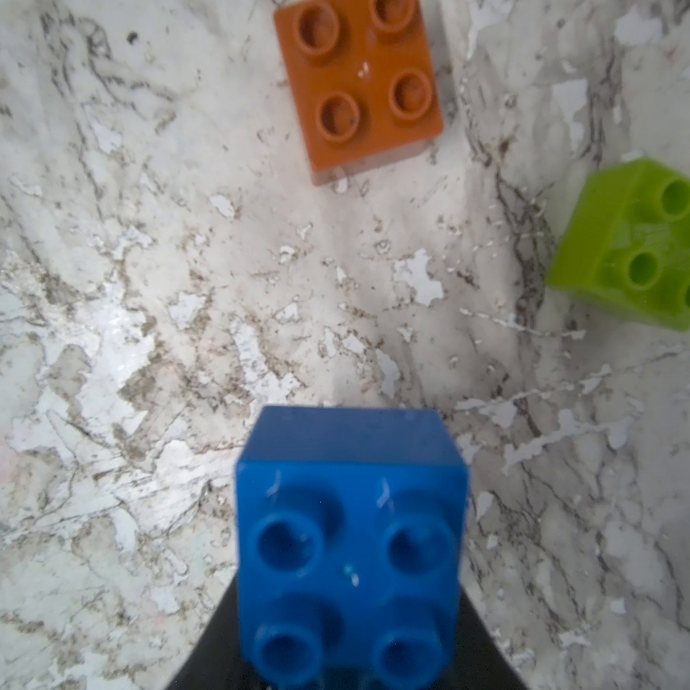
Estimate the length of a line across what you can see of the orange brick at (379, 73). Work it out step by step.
Real size ~ 3.1 cm
Edges: (293, 96), (432, 60)
Size in the image = sqrt((432 - 293)**2 + (96 - 60)**2) = 144 px
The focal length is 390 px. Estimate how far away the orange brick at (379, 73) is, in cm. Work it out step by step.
Depth = focal length * real size / size in the image = 390 * 3.1 / 144 = 8.4 cm
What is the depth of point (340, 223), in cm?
11.0
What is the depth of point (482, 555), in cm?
13.2
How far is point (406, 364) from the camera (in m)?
0.118
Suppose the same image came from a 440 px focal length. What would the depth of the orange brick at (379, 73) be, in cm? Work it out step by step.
Depth = focal length * real size / size in the image = 440 * 3.1 / 144 = 9.5 cm
